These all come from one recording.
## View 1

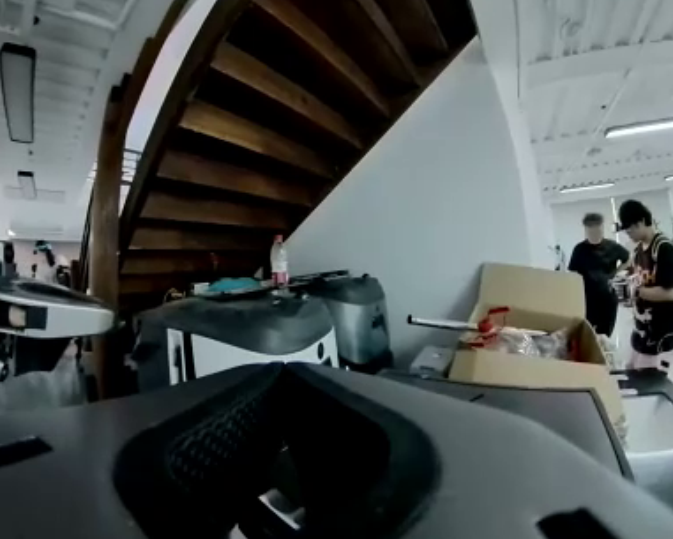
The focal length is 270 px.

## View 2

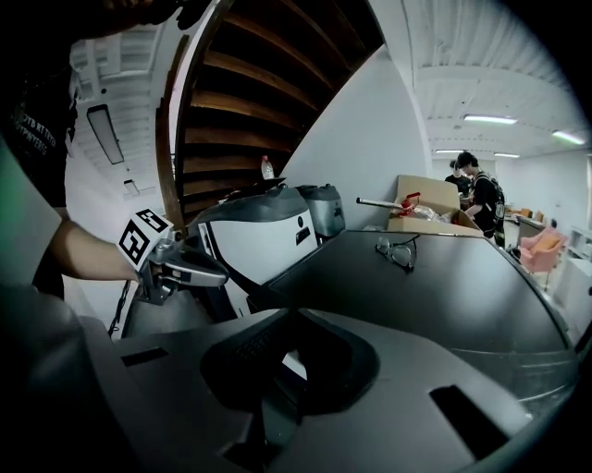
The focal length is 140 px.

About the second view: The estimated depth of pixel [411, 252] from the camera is 31.5 centimetres.
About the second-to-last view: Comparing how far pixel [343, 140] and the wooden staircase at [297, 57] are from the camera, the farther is pixel [343, 140].
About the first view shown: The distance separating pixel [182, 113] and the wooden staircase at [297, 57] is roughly 57.0 centimetres.
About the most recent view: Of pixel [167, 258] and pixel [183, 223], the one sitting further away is pixel [183, 223].
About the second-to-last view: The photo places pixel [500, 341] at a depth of 94.5 centimetres.
